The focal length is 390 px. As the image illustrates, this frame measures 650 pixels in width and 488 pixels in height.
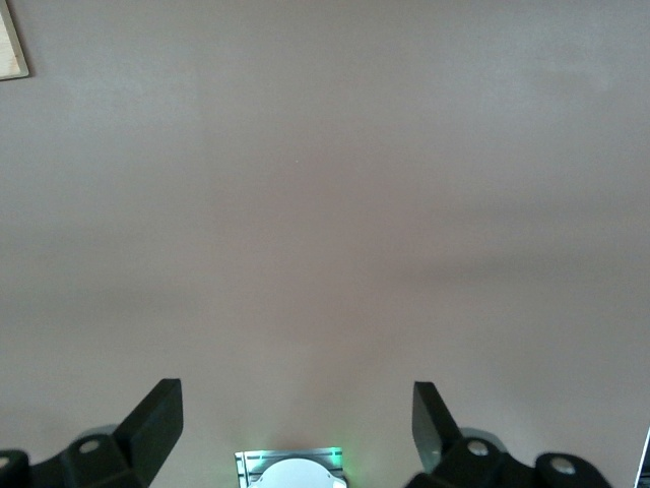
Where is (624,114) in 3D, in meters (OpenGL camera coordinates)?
(0.428, 0.189, -0.562)

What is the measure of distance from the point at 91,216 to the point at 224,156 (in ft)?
0.729

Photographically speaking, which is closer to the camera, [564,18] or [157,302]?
[564,18]

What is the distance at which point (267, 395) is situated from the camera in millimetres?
683

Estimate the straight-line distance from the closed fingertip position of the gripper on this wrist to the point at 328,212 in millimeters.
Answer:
442

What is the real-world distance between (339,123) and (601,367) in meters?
0.620

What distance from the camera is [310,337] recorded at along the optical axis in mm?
652

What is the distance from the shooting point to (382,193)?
0.586 meters

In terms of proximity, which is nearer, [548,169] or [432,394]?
[432,394]

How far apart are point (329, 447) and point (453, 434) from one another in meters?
0.686

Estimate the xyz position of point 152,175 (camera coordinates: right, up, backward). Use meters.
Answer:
(-0.254, 0.102, -0.569)

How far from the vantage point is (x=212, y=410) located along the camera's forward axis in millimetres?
689

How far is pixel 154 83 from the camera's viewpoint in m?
0.533

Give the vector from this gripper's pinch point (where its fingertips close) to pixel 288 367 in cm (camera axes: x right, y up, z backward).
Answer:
(-5.5, -14.7, -50.4)

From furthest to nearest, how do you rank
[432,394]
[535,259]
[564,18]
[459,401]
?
1. [459,401]
2. [535,259]
3. [564,18]
4. [432,394]

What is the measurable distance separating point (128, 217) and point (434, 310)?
49.9 centimetres

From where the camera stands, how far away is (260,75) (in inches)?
21.01

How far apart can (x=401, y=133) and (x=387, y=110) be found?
0.038 metres

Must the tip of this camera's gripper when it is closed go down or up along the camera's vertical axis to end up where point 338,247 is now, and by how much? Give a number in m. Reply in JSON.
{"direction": "up", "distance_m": 0.057}

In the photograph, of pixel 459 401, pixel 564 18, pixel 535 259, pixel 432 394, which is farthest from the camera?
pixel 459 401

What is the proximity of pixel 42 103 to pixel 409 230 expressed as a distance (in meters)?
0.551

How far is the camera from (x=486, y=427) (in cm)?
71.7

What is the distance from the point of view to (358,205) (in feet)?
1.935

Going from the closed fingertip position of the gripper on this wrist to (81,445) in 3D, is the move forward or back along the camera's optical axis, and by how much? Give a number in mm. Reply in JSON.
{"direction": "back", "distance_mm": 57}

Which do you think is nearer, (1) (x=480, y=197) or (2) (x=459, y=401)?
(1) (x=480, y=197)

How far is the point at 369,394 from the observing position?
688mm

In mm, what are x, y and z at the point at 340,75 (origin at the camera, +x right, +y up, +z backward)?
(18, 232, -536)
